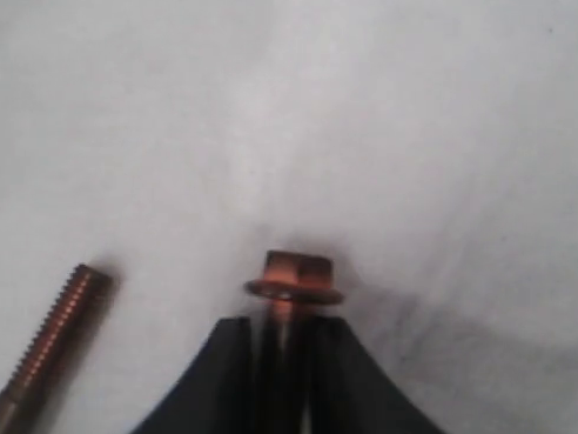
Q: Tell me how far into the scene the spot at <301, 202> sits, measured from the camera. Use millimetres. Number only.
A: 130
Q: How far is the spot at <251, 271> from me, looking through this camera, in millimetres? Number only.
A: 128
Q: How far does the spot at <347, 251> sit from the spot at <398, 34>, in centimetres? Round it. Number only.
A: 5
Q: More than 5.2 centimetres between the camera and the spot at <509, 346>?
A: Yep
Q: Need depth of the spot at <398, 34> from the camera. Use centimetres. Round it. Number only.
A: 13
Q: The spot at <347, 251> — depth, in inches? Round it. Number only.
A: 5
